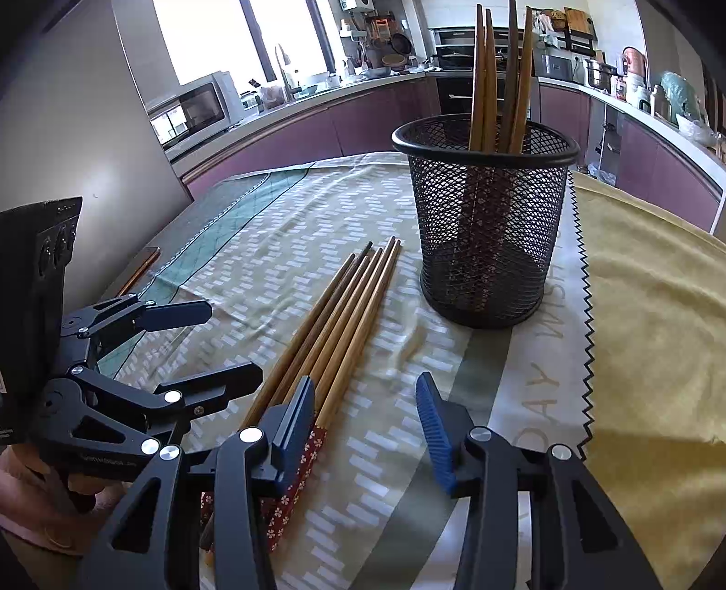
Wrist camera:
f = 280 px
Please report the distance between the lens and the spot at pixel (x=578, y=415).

9.4 cm.

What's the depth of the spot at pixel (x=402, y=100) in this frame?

156.3 cm.

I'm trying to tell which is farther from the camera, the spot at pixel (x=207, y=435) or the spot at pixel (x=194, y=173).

The spot at pixel (x=194, y=173).

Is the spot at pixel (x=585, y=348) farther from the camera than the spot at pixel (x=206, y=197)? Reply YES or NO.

NO.

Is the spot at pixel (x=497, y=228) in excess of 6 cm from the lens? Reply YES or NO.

YES.

